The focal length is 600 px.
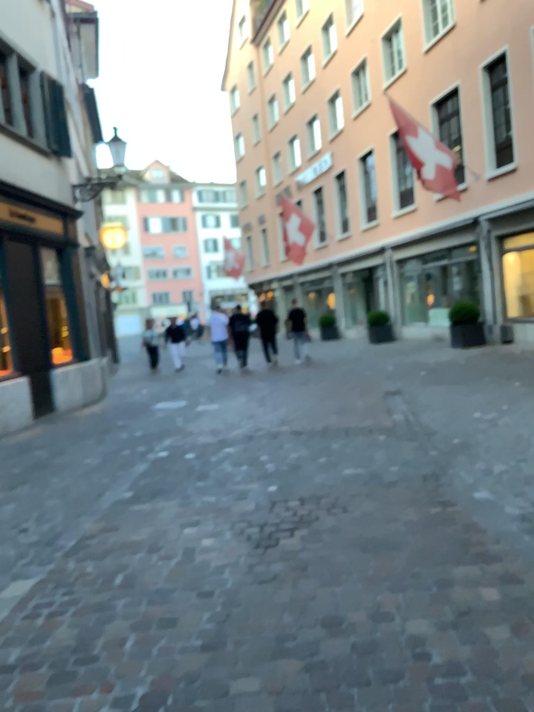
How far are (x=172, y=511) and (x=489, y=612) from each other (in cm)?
226

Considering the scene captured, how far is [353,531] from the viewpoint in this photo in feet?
11.3

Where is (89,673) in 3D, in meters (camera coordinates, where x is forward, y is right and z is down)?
(2.26, -0.67, 1.23)

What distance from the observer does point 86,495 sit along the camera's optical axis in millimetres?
4734

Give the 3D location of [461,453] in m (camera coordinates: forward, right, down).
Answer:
(4.71, 1.54, 0.83)

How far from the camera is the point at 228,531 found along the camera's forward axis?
3611mm

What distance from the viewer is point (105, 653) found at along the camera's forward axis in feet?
7.82

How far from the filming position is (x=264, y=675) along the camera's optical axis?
6.98ft

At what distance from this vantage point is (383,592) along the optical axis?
8.73 ft

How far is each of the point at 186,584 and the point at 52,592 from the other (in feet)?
2.30

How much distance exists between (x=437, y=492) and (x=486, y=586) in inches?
53.0

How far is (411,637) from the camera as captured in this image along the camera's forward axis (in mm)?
2289

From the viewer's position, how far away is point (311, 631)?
7.83ft

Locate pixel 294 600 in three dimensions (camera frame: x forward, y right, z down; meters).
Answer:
(2.65, 0.13, 1.12)

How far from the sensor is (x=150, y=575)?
3092 millimetres
